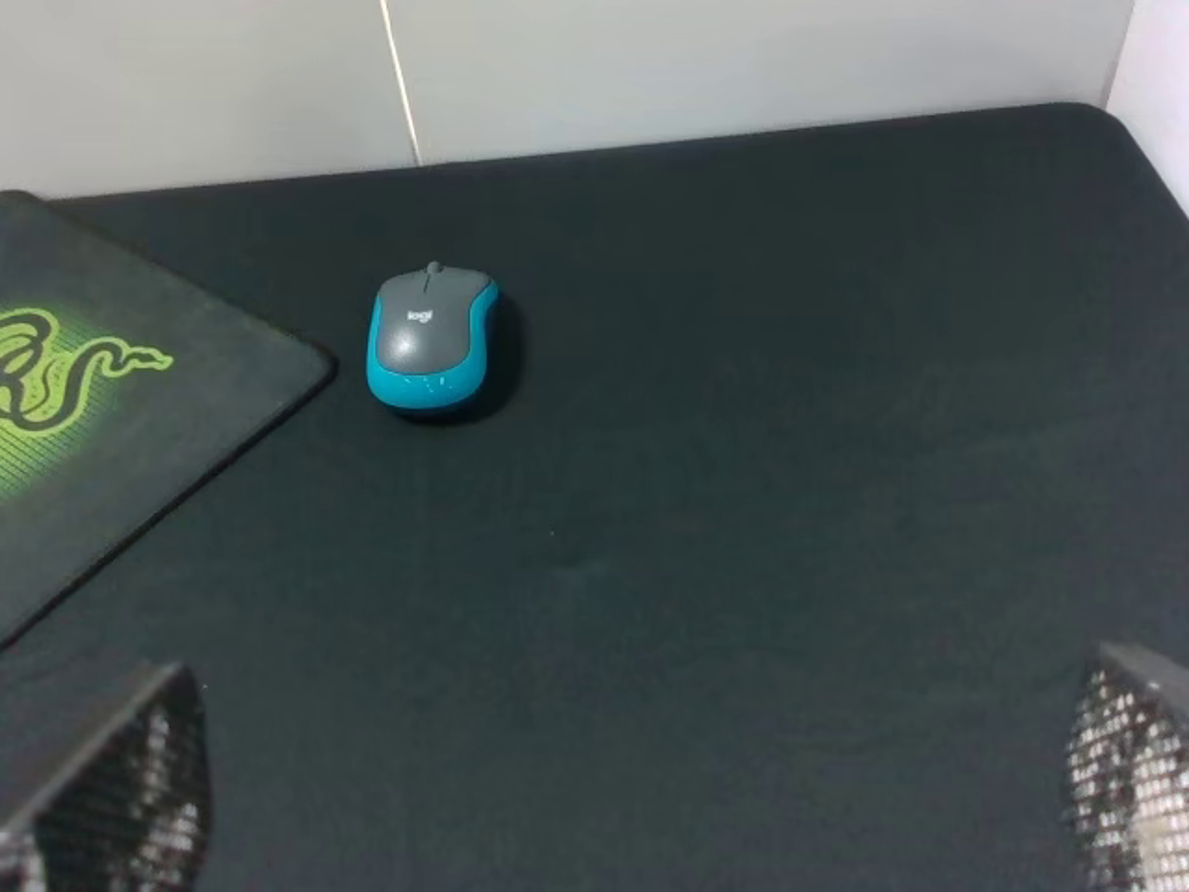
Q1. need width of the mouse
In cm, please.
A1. 5.5 centimetres.

